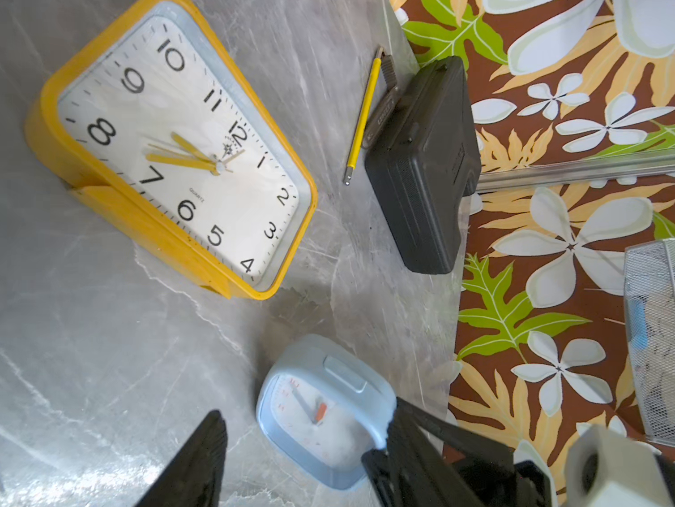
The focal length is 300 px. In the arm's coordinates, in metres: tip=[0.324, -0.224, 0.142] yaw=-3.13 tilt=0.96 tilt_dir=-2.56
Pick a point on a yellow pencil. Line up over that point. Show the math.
Yellow pencil: at (375, 68)
Going straight down, the gripper lands at: (139, 350)
Error right in the image ≈ 0.258 m
Error up in the image ≈ 0.259 m
Image right, in the arm's axes = (cos(yaw), sin(yaw)) = (cos(-3.13), sin(-3.13)) = (-1.000, -0.012)
Image up, in the arm's axes = (-sin(yaw), cos(yaw)) = (0.012, -1.000)
Move = error right · image right + error up · image up = 0.258 · (-1.000, -0.012) + 0.259 · (0.012, -1.000) = (-0.255, -0.262) m
New position = tip + move = (0.324, -0.224) + (-0.255, -0.262) = (0.069, -0.486) m
Length of the move = √((-0.255)² + (-0.262)²) = 0.366 m
Lined up already (within 0.02 m)? 0.366 ≥ 0.02, so no
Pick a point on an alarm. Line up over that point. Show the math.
Alarm: at (303, 426)
Going straight down, the gripper lands at: (139, 350)
Error right in the image ≈ 0.099 m
Error up in the image ≈ -0.070 m
Image right, in the arm's axes = (cos(yaw), sin(yaw)) = (cos(-3.13), sin(-3.13)) = (-1.000, -0.012)
Image up, in the arm's axes = (-sin(yaw), cos(yaw)) = (0.012, -1.000)
Move = error right · image right + error up · image up = 0.099 · (-1.000, -0.012) + (-0.070) · (0.012, -1.000) = (-0.100, 0.069) m
New position = tip + move = (0.324, -0.224) + (-0.100, 0.069) = (0.224, -0.155) m
Length of the move = √((-0.100)² + 0.069²) = 0.121 m
Lined up already (within 0.02 m)? 0.121 ≥ 0.02, so no
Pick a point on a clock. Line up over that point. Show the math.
Clock: at (151, 124)
Going straight down, the gripper lands at: (139, 350)
Error right in the image ≈ -0.006 m, ignoring height (the point only appears right of the landing spot because of the viewpoint)
Error up in the image ≈ 0.113 m
Image right, in the arm's axes = (cos(yaw), sin(yaw)) = (cos(-3.13), sin(-3.13)) = (-1.000, -0.012)
Image up, in the arm's axes = (-sin(yaw), cos(yaw)) = (0.012, -1.000)
Move = error right · image right + error up · image up = -0.006 · (-1.000, -0.012) + 0.113 · (0.012, -1.000) = (0.007, -0.113) m
New position = tip + move = (0.324, -0.224) + (0.007, -0.113) = (0.331, -0.337) m
Length of the move = √(0.007² + (-0.113)²) = 0.113 m
Lined up already (within 0.02 m)? 0.113 ≥ 0.02, so no
